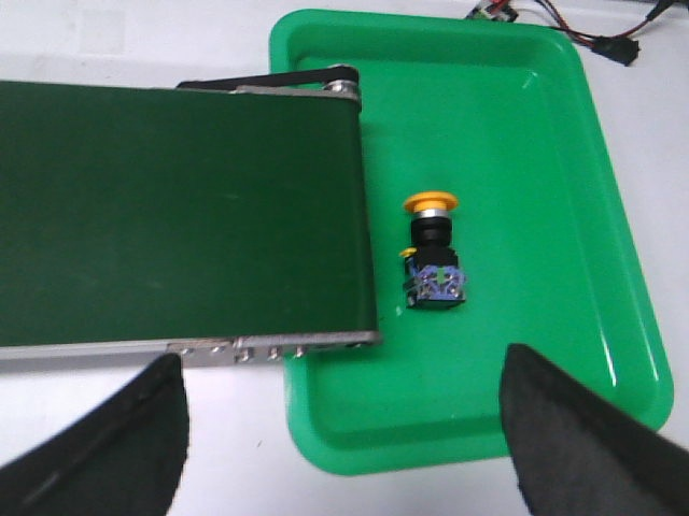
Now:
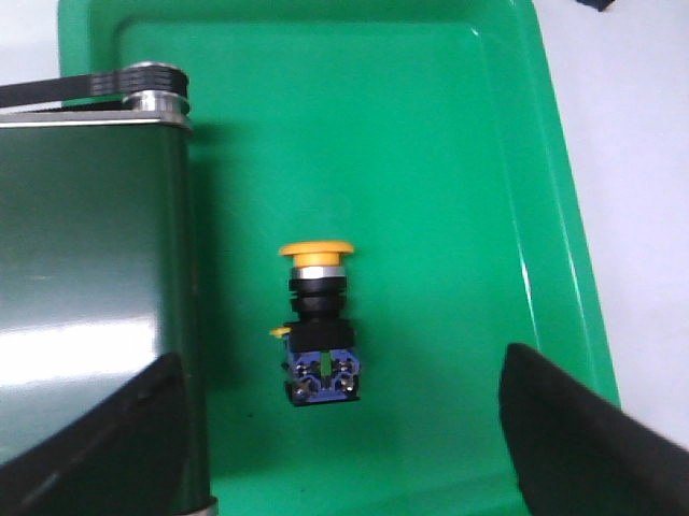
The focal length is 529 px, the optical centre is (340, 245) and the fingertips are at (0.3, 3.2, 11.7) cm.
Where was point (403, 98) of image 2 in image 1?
[486, 114]
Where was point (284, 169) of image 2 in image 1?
[408, 154]
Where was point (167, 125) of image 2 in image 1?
[349, 100]
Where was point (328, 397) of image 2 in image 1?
[443, 297]
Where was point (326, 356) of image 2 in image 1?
[441, 270]
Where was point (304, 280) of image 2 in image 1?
[423, 218]
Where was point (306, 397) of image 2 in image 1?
[427, 297]
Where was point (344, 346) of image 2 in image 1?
[453, 263]
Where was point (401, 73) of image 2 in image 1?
[483, 98]
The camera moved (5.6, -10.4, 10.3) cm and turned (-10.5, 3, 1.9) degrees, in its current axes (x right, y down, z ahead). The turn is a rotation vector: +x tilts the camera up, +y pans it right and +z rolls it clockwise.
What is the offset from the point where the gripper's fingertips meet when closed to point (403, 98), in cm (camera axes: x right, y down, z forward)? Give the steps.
In image 1: (486, 114)
Lens distortion: small
With the camera's turn undone = (486, 114) rotated by (10.5, -3, -1.9) degrees = (459, 3)
Shift in y = 3 - 98 = -95 px
Pixels from centre = 3 - 245 = -242 px
Depth = (focal length * move down - pixels from centre * move ahead) / shift = (529 * (-10.4) - (-242) * 10.3) / (-95) = (-5501.6 - (-2492.6)) / (-95) = -3009 / (-95) = 31.7 cm
Right of the camera = (x - centre x) * depth / focal length = (403 - 340) * 31.7 / 529 = 3.8 cm
Down from the camera = (y - centre y) * depth / focal length = (98 - 245) * 31.7 / 529 = -8.8 cm
From the fingertips = (right, down, depth) - fingertips = (3.8, -8.8, 31.7) - (0.3, 3.2, 11.7) = (3.5, -12.0, 20.0) cm
If I closed now, would that point be between the fingertips? no
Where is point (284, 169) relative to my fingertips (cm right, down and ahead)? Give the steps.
In image 1: (408, 154)
Lens distortion: small
With the camera's turn undone = (408, 154) rotated by (10.5, -3, -1.9) degrees = (378, 49)
Shift in y = 49 - 169 = -120 px
Pixels from centre = 49 - 245 = -196 px
Depth = (focal length * move down - pixels from centre * move ahead) / shift = (529 * (-10.4) - (-196) * 10.3) / (-120) = (-5501.6 - (-2018.8)) / (-120) = -3482.8 / (-120) = 29.0 cm
Right of the camera = (x - centre x) * depth / focal length = (284 - 340) * 29.0 / 529 = -3.1 cm
Down from the camera = (y - centre y) * depth / focal length = (169 - 245) * 29.0 / 529 = -4.2 cm
From the fingertips = (right, down, depth) - fingertips = (-3.1, -4.2, 29.0) - (0.3, 3.2, 11.7) = (-3.4, -7.4, 17.3) cm
If I closed now, would that point be between the fingertips? no
